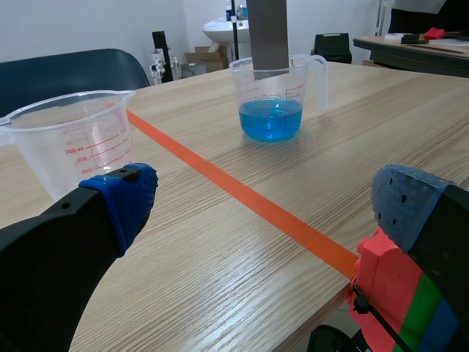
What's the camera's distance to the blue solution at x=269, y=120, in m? 0.331 m
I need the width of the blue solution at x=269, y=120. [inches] 1.9 in
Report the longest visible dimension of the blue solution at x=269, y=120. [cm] 7.2 cm
